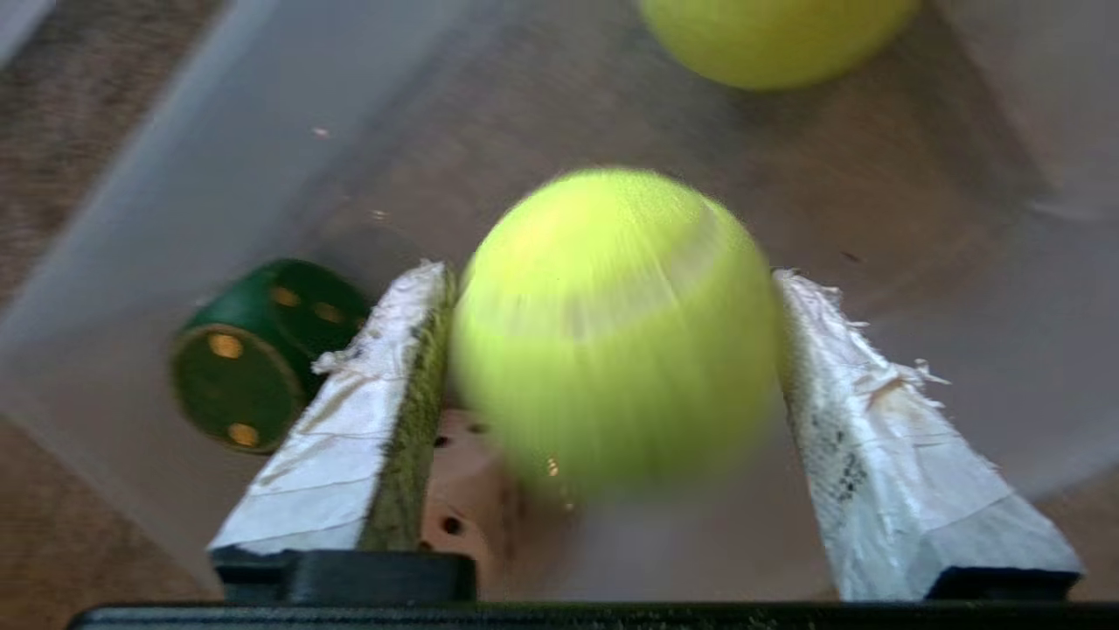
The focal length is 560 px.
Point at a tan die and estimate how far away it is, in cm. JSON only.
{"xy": [463, 499], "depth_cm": 18.9}
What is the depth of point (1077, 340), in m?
0.189
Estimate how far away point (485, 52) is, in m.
0.190
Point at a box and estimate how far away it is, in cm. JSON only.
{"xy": [131, 201], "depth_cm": 23.5}
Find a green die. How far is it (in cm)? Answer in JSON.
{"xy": [249, 351], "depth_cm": 17.3}
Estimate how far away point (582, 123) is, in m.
0.192
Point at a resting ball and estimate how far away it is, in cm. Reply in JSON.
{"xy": [774, 39], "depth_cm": 13.3}
